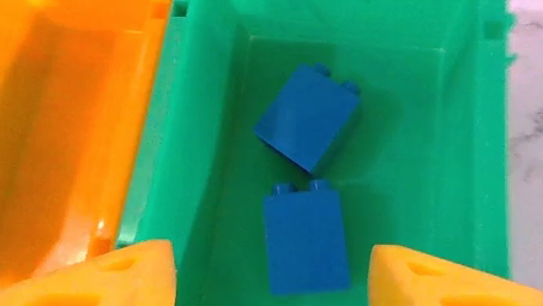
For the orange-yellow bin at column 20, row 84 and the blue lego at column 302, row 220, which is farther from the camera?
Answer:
the orange-yellow bin
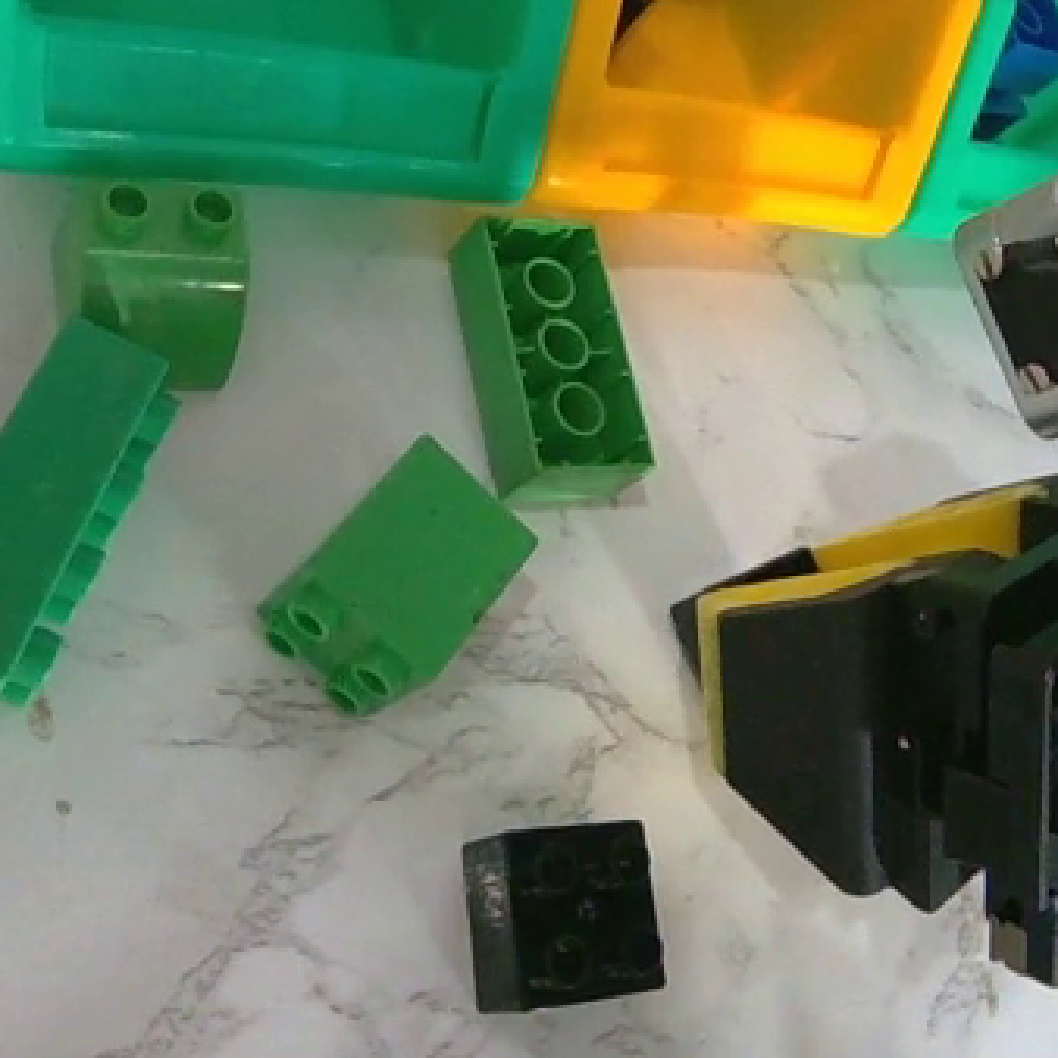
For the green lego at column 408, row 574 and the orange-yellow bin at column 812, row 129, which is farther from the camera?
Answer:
the orange-yellow bin
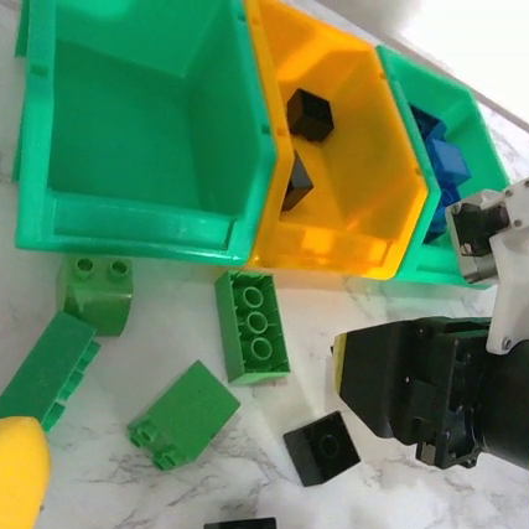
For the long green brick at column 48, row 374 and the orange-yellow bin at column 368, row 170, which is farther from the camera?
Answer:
the orange-yellow bin
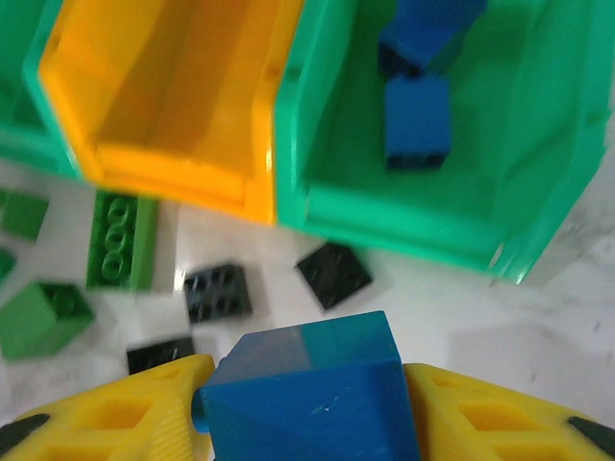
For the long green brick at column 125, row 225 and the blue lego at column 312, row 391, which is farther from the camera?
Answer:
the long green brick
